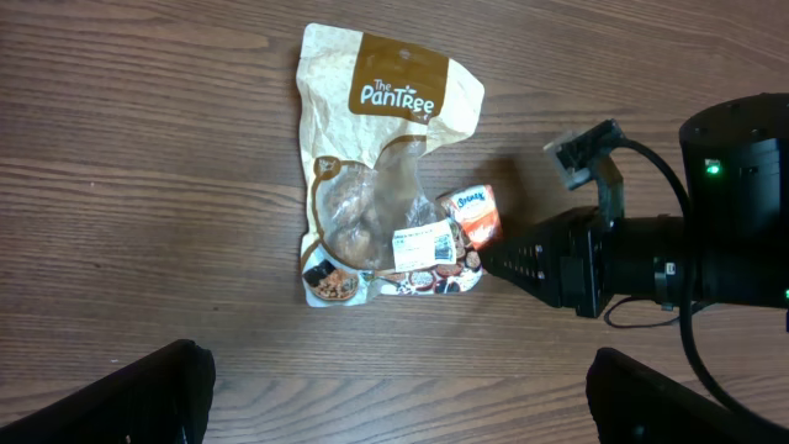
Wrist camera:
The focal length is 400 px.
To withdraw sideways from the white label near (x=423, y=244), should the gripper move to the left or to the right? Answer in JSON.
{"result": "left"}
Given a maximum fingertip travel of 19 in, is the packet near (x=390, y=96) out of reach of the gripper? Answer in JSON.
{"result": false}
Ignoring left and right, is the white label up or down from the packet in the picture? Answer in JSON.
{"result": "down"}
After the gripper moves 10 in in its pointing direction, are the fingertips beyond the point level with the white label? Answer in JSON.
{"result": true}
